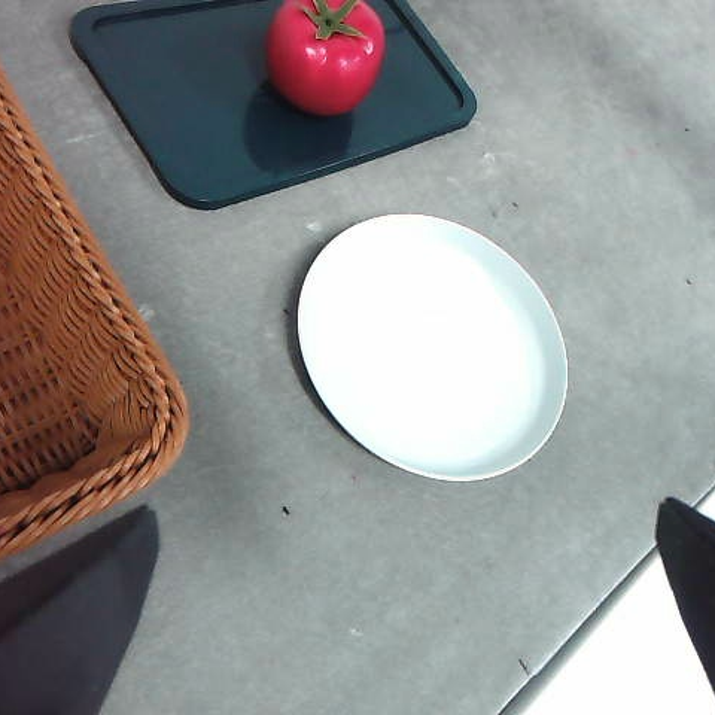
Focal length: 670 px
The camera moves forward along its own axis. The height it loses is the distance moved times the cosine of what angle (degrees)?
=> 31 deg
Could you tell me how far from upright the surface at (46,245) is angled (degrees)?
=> 23 deg
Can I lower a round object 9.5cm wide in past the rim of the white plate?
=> yes
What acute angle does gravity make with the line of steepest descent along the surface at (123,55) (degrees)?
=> 87 deg
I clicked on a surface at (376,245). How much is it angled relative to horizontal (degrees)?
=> 22 deg
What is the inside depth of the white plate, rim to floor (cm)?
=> 1.3cm
